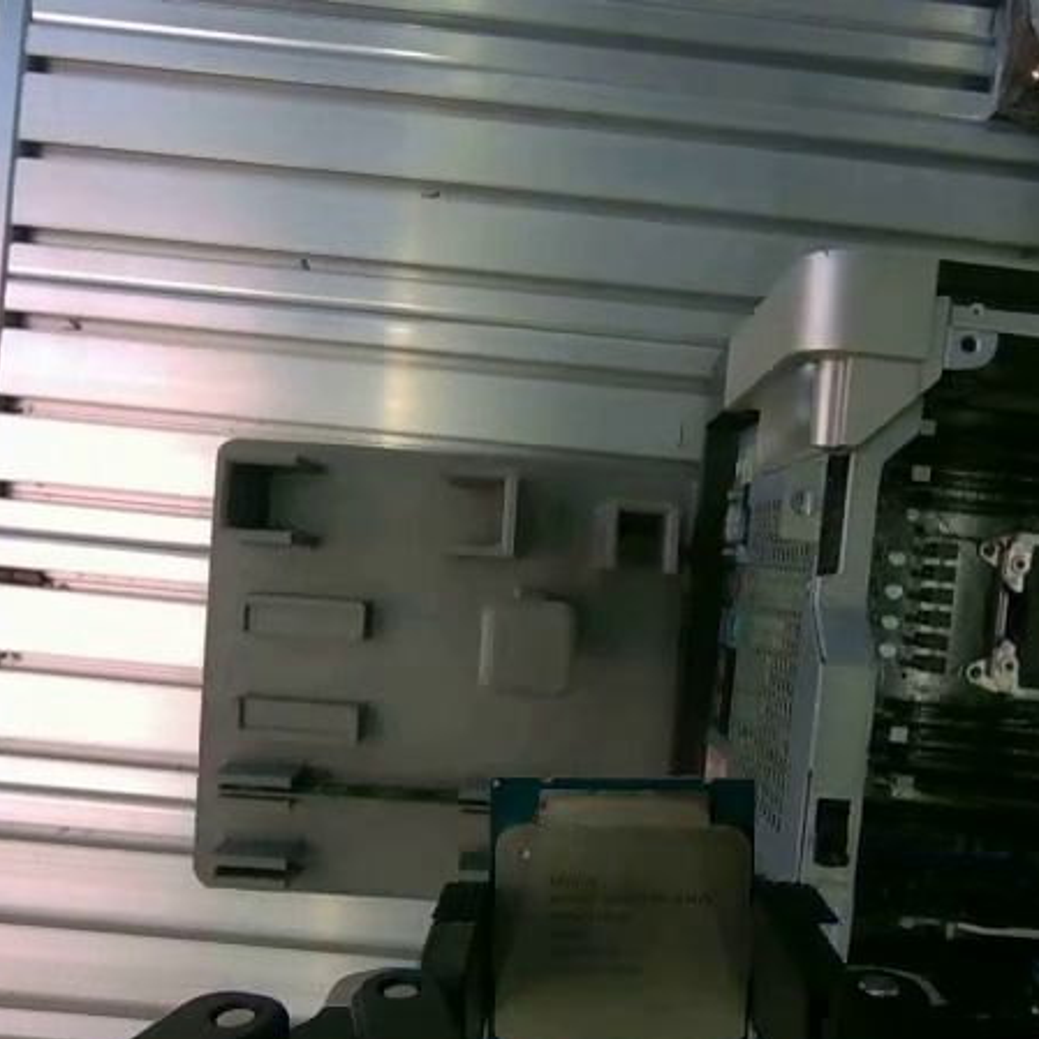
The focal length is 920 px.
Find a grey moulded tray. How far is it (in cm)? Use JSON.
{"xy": [438, 623], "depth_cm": 42.3}
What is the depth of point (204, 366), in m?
0.426
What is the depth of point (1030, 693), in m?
0.416
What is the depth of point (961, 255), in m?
0.434
